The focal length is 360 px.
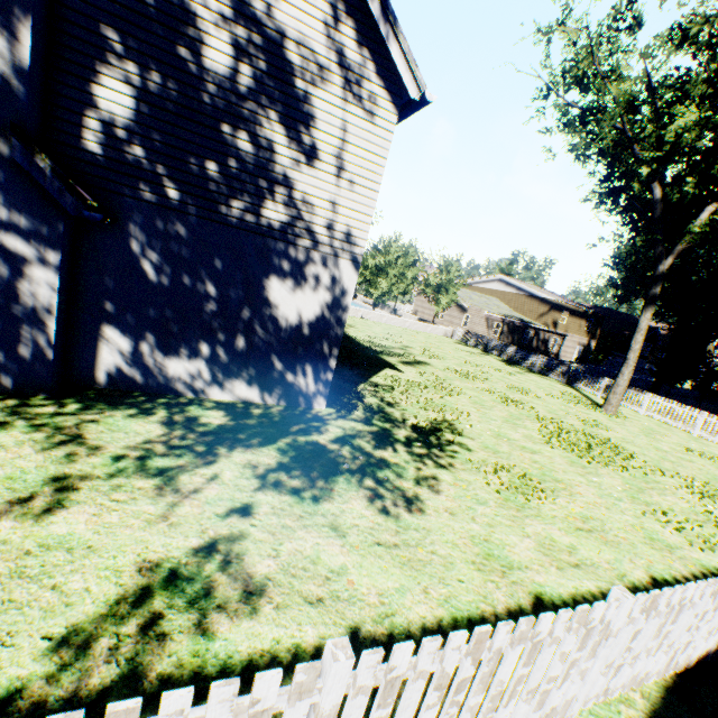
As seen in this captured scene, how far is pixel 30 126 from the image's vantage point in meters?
5.13

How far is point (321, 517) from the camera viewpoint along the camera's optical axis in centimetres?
484

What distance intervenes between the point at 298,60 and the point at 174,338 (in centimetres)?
561

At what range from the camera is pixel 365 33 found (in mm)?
6703

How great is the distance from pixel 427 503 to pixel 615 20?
2133cm

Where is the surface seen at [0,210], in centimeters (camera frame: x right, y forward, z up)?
(-516, 517, 214)

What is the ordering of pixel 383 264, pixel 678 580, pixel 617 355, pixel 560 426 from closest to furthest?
pixel 678 580 < pixel 560 426 < pixel 383 264 < pixel 617 355

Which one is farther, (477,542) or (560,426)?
(560,426)

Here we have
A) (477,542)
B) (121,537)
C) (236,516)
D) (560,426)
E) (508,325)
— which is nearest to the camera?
(121,537)

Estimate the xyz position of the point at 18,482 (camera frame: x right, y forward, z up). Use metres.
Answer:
(-3.88, 4.09, -1.41)

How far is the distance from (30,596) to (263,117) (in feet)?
24.1

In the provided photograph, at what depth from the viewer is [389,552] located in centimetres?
454

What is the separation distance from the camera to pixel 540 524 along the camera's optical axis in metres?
6.11

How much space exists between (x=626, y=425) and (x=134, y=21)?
2042 cm

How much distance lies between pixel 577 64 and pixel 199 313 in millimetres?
19686

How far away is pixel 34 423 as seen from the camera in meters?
5.23

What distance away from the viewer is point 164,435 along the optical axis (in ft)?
19.0

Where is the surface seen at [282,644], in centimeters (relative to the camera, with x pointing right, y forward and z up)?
(-67, 312, -248)

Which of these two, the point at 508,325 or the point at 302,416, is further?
the point at 508,325

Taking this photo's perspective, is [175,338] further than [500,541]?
Yes

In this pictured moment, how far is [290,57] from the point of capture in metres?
6.39

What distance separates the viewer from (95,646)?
9.02 feet

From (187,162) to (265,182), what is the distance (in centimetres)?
133
